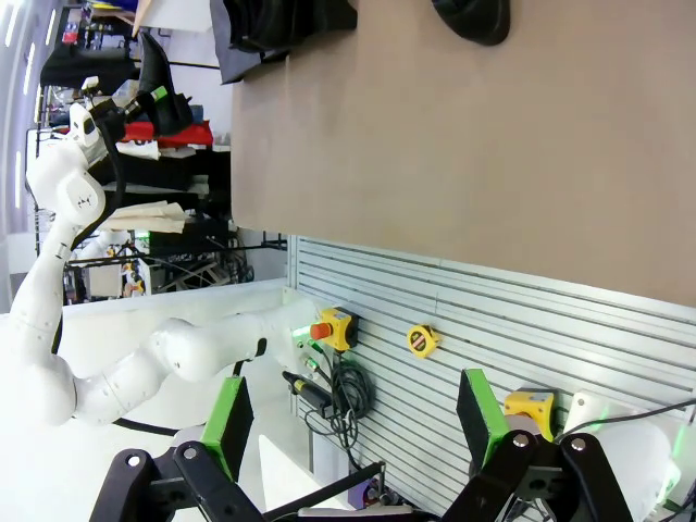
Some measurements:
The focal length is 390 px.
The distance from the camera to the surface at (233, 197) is 1.04 m.
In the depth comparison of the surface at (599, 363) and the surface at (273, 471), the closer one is the surface at (599, 363).
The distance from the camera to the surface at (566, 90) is 0.36 m.
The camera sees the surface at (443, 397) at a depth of 0.73 m.
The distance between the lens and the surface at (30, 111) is 4.60 m.
